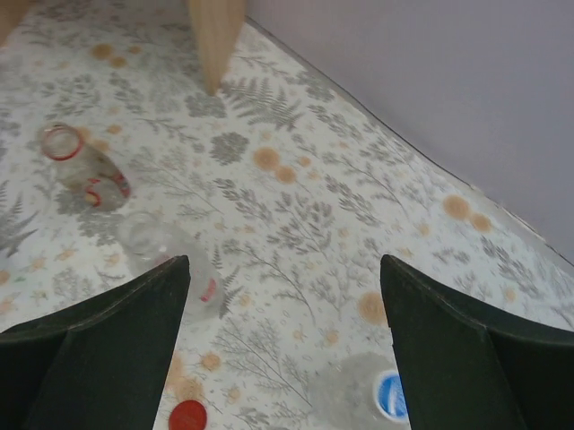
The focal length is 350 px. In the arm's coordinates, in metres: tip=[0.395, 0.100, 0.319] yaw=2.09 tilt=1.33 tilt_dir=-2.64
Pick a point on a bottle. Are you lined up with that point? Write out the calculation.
Bottle: at (150, 241)
Going straight down, the gripper lands at: (270, 347)
Gap right in the image ≈ -0.090 m
Gap up in the image ≈ 0.047 m
Image right, in the arm's axes = (cos(yaw), sin(yaw)) = (cos(2.09), sin(2.09)) = (-0.496, 0.868)
Image up, in the arm's axes = (-sin(yaw), cos(yaw)) = (-0.868, -0.496)
Move = gap right * image right + gap up * image up = -0.090 * (-0.496, 0.868) + 0.047 * (-0.868, -0.496) = (0.004, -0.101) m
Goal = tip + move = (0.395, 0.100) + (0.004, -0.101) = (0.399, -0.001) m
Distance to move = sqrt(0.004^2 + (-0.101)^2) = 0.101 m
Lined up (within 0.02 m)? 0.101 >= 0.02, so no
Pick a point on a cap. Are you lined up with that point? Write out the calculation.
Cap: at (188, 416)
Going straight down, the gripper lands at: (270, 347)
Gap right in the image ≈ -0.086 m
Gap up in the image ≈ -0.073 m
Image right, in the arm's axes = (cos(yaw), sin(yaw)) = (cos(2.09), sin(2.09)) = (-0.496, 0.868)
Image up, in the arm's axes = (-sin(yaw), cos(yaw)) = (-0.868, -0.496)
Move = gap right * image right + gap up * image up = -0.086 * (-0.496, 0.868) + (-0.073) * (-0.868, -0.496) = (0.106, -0.038) m
Goal = tip + move = (0.395, 0.100) + (0.106, -0.038) = (0.501, 0.062) m
Distance to move = sqrt(0.106^2 + (-0.038)^2) = 0.113 m
Lined up (within 0.02 m)? 0.113 >= 0.02, so no
